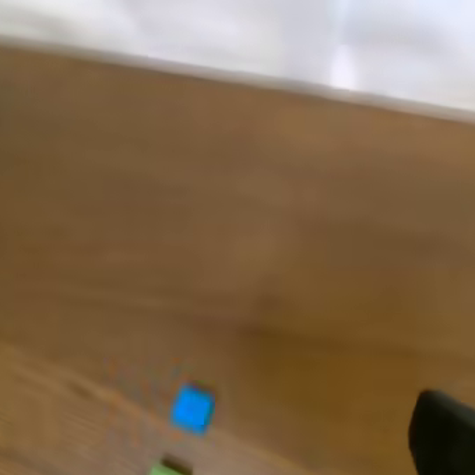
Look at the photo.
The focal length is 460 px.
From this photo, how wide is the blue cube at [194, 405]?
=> ~2.9 cm.
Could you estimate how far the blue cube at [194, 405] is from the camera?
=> ~35.3 cm.
